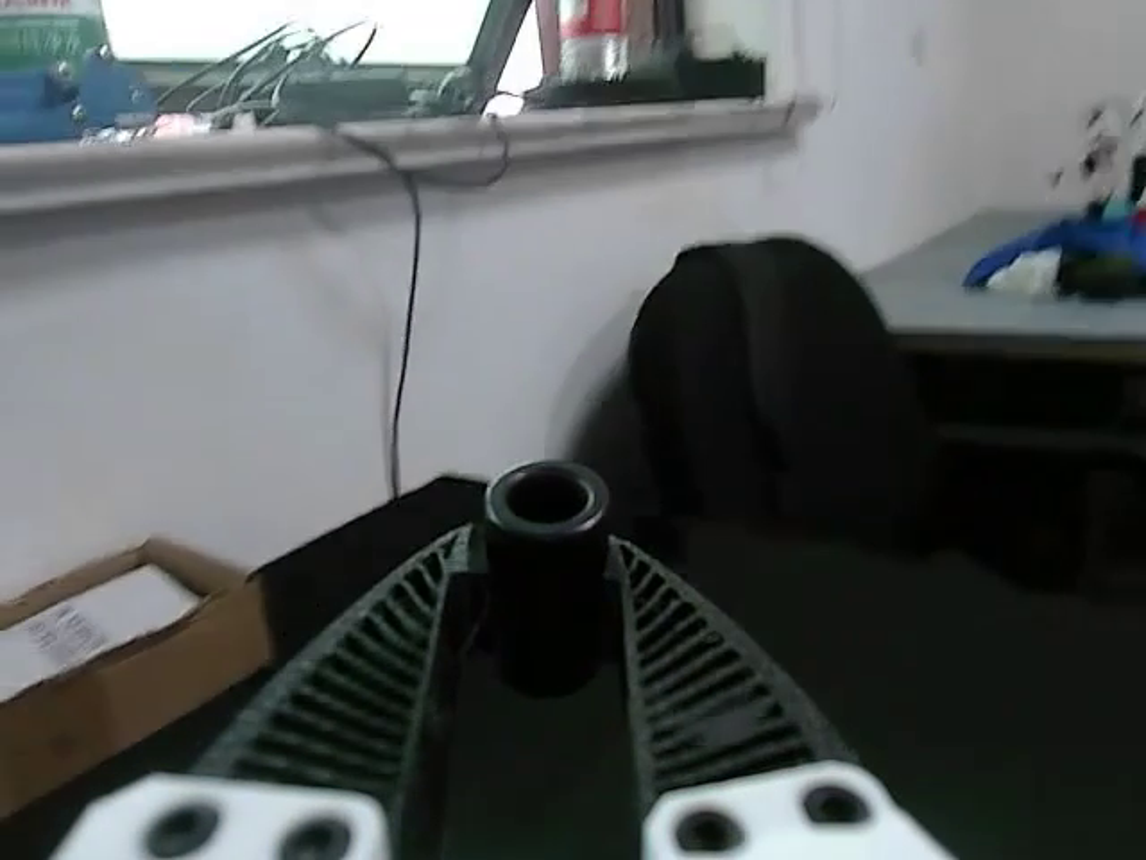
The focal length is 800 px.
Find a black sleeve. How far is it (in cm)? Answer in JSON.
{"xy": [541, 599], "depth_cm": 12.1}
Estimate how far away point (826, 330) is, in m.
0.89
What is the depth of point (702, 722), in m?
0.09
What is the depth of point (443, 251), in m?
0.70
